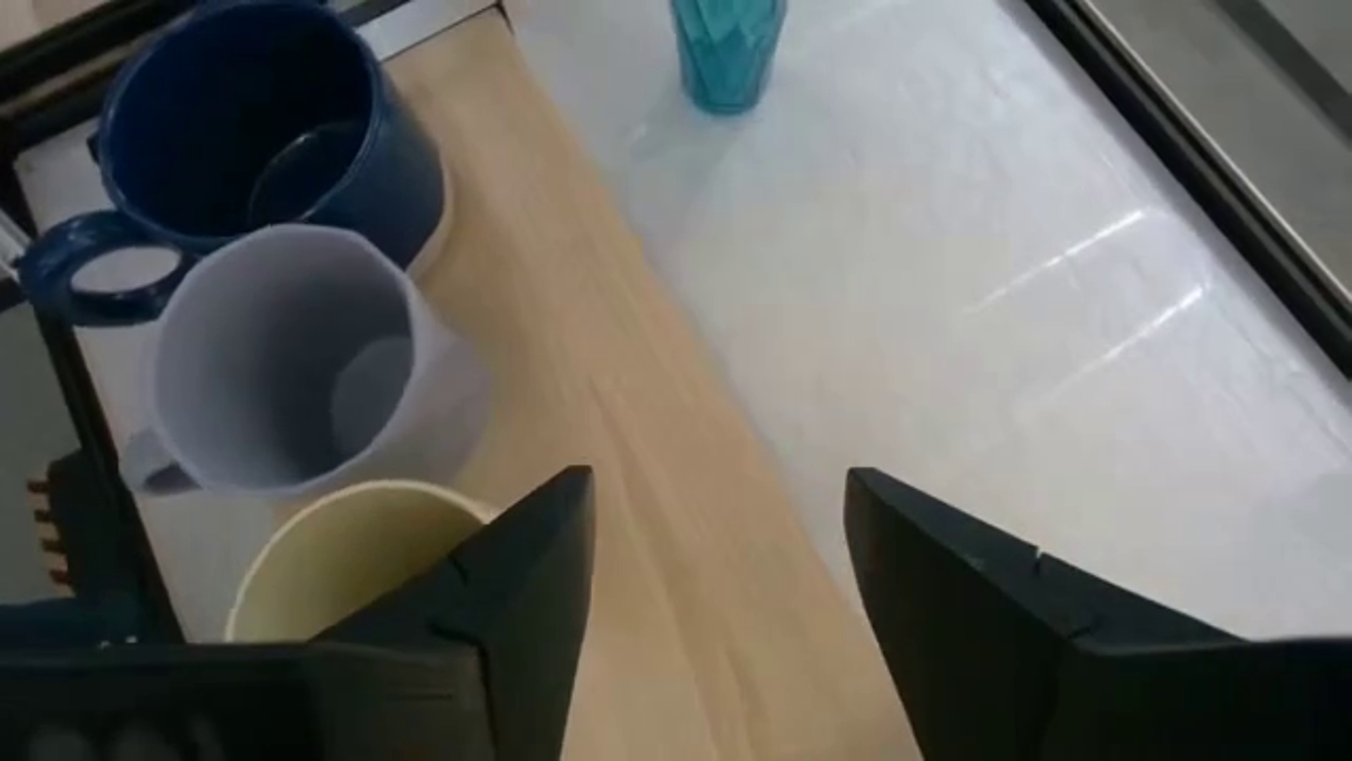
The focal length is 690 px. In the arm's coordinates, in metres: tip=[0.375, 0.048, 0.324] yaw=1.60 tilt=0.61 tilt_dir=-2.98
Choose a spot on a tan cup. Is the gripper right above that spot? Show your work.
Tan cup: pixel (347, 569)
Where the gripper would land: (739, 533)
Error right in the picture ~ -0.106 m
Error up in the picture ~ -0.014 m
Picture right, in the arm's axes = (cos(yaw), sin(yaw)) = (cos(1.60), sin(1.60)) = (-0.029, 1.000)
Picture up, in the arm's axes = (-sin(yaw), cos(yaw)) = (-1.000, -0.029)
Move = error right * picture right + error up * picture up = -0.106 * (-0.029, 1.000) + (-0.014) * (-1.000, -0.029) = (0.017, -0.106) m
Goal = tip + move = (0.375, 0.048) + (0.017, -0.106) = (0.392, -0.058) m
Length of the move = sqrt(0.017**2 + (-0.106)**2) = 0.107 m
Lined up (within 0.02 m)? 0.107 >= 0.02, so no
